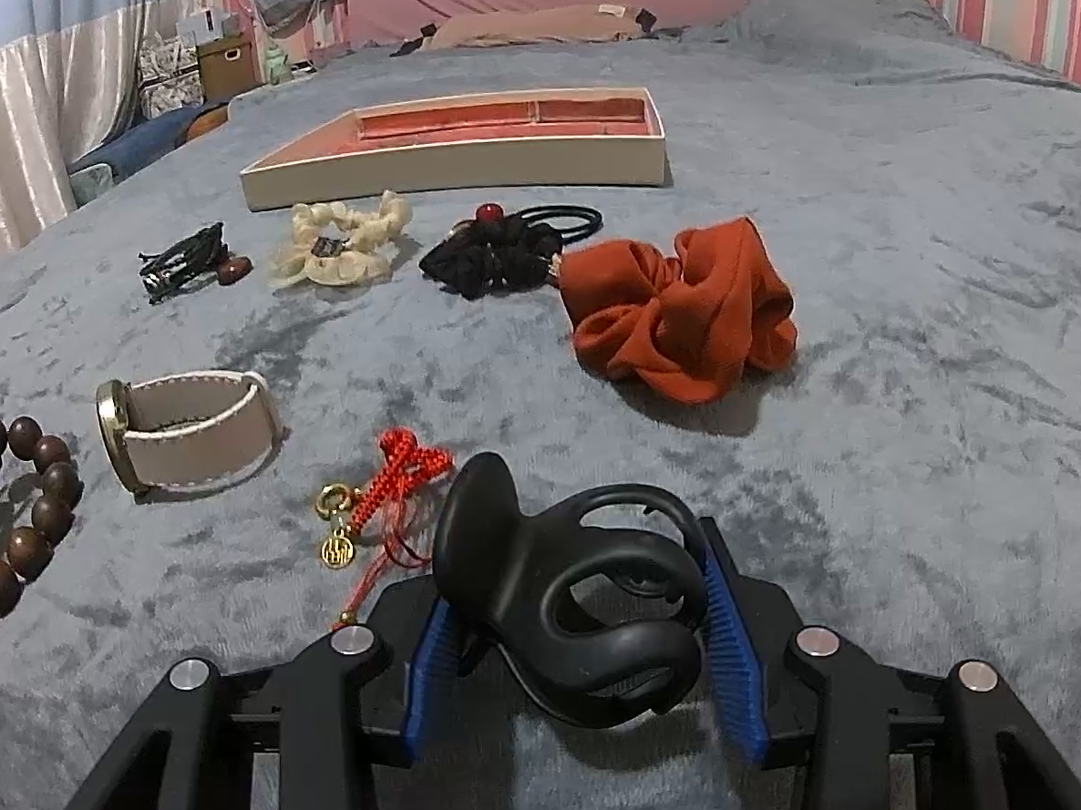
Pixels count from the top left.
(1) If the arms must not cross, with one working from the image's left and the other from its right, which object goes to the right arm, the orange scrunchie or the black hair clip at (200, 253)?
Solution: the orange scrunchie
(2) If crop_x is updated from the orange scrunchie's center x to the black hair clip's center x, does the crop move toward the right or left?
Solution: left
